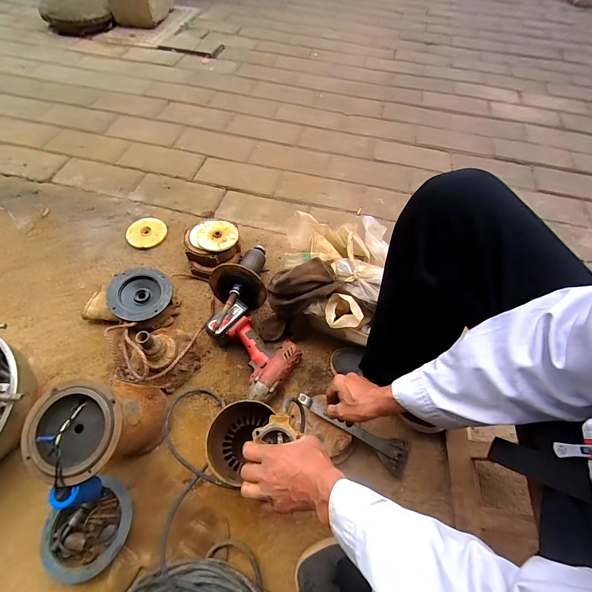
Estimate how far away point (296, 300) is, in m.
0.69
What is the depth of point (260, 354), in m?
0.70
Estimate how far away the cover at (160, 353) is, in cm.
69.4
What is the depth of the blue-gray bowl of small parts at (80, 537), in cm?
56.4
